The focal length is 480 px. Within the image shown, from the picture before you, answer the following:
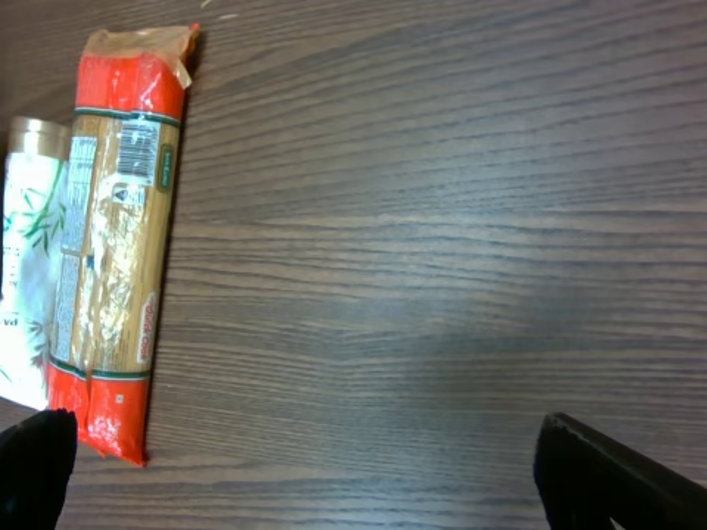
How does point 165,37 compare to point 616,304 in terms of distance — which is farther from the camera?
point 165,37

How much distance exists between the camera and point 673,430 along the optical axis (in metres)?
0.270

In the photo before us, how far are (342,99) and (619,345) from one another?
220 millimetres

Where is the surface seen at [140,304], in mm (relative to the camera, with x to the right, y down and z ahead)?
(-150, 27, 321)

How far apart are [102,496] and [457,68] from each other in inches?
15.60

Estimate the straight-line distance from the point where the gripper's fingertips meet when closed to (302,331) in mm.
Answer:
223

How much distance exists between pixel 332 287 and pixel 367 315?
2.9 centimetres

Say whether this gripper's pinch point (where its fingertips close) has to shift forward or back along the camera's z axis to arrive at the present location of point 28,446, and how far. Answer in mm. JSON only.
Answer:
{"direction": "back", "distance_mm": 19}

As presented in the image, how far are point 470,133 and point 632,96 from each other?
0.284ft

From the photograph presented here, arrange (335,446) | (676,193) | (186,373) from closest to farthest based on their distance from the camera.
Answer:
(676,193) < (335,446) < (186,373)

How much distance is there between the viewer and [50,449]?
82mm

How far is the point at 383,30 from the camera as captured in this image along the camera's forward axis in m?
0.311

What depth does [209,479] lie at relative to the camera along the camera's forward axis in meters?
0.327

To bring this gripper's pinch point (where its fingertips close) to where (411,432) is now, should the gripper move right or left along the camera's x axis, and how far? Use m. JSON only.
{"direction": "right", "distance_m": 0.045}

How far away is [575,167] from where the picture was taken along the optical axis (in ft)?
0.935

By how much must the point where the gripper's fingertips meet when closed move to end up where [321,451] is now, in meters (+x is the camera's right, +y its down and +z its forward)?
(-0.011, 0.087, 0.216)

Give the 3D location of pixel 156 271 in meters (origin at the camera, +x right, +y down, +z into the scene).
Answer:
(-0.141, 0.005, 0.329)

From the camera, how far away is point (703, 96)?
0.897 feet

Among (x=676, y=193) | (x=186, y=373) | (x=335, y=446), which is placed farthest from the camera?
(x=186, y=373)

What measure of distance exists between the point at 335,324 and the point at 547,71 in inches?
7.78

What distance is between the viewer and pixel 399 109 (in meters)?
0.307

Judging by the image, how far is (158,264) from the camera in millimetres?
328

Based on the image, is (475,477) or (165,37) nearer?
(475,477)

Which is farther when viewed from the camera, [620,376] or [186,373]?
[186,373]

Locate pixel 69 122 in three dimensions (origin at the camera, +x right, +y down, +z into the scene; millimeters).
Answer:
(-230, -116, 363)

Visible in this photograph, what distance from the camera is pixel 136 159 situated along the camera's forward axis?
0.313 m

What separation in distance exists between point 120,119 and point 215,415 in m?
0.217
